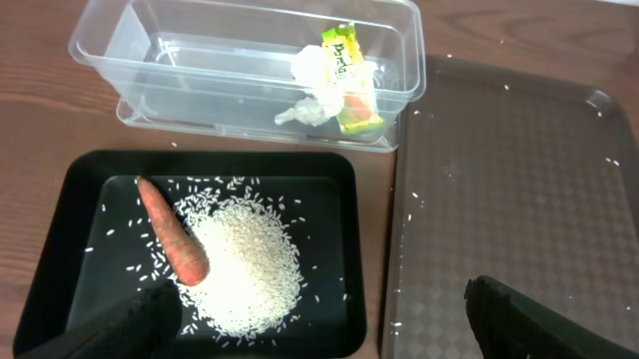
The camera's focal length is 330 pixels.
Prompt: distance from camera to the surface at [290, 296]?
A) 307 millimetres
B) 441 millimetres
C) 634 millimetres
Response: A

Prompt: depth of the surface at [323, 26]
A) 233 millimetres
B) 144 millimetres
C) 378 millimetres
Response: C

Prompt: which of the surface at [54, 146] and the surface at [162, 290] does the camera see from farther away
A) the surface at [54, 146]
B) the surface at [162, 290]
Response: A

Prompt: Calculate the distance from the surface at [290, 296] to the surface at [54, 146].
A) 550 millimetres
B) 304 millimetres
Response: B

Prompt: I want to know how far the surface at [595, 316] is from the camera.
A) 326 millimetres
B) 85 millimetres
C) 166 millimetres
Response: A

